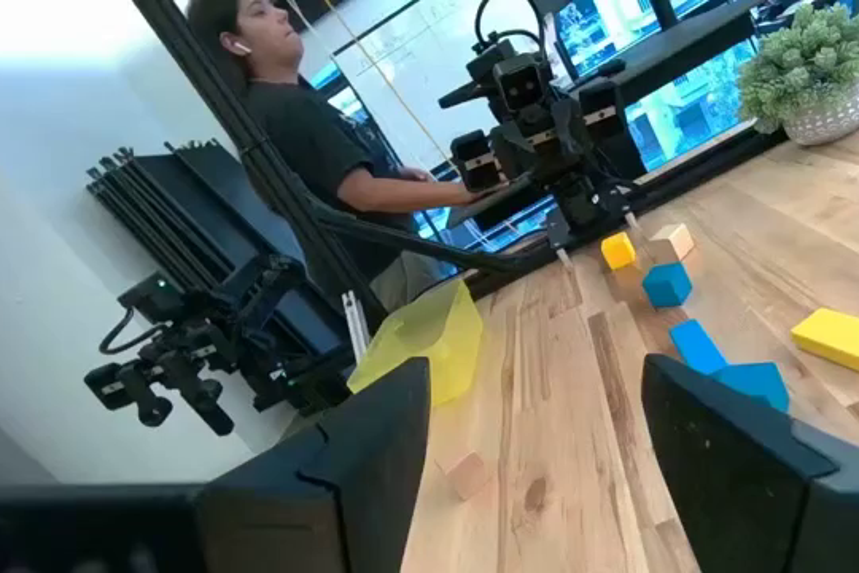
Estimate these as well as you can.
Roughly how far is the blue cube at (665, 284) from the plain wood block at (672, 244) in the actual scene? 94 mm
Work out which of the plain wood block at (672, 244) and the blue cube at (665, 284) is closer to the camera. the blue cube
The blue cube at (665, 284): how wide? 38 mm
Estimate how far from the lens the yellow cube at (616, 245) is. 611 mm
